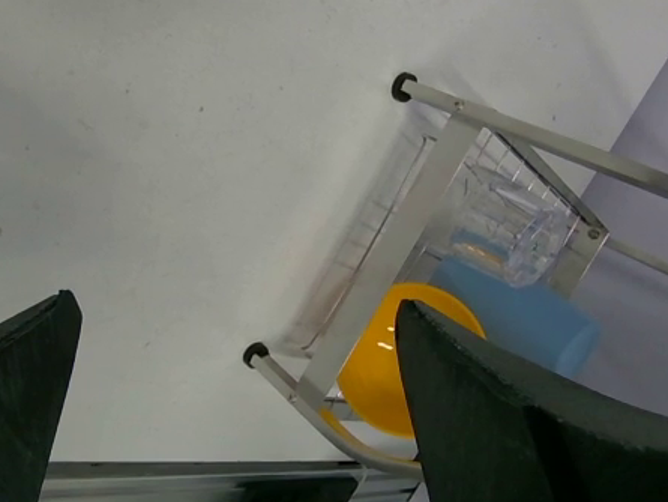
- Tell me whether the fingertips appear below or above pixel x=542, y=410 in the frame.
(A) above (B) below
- A
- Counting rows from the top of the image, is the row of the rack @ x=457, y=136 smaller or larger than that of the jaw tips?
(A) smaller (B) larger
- A
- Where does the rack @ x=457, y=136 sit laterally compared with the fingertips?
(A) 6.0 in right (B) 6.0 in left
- A
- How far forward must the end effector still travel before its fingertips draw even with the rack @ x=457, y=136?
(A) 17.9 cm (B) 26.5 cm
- B
